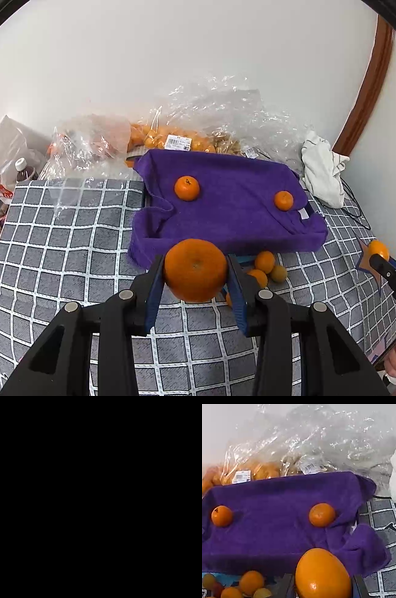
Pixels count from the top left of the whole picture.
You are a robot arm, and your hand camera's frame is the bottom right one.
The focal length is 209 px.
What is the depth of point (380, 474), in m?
0.435
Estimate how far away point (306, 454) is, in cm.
45.7
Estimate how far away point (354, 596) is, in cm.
10.0
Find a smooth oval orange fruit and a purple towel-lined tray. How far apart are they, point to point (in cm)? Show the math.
Smooth oval orange fruit: pixel (323, 581), depth ~ 10.1 cm
Purple towel-lined tray: pixel (267, 541), depth ~ 33.2 cm
Gap across the image ~ 9.0 cm
Depth gap = 33.2 - 10.1 = 23.1 cm
Straight-line distance = sqrt(gap across the image**2 + depth gap**2) = sqrt(9.0**2 + 23.1**2) = 24.8 cm
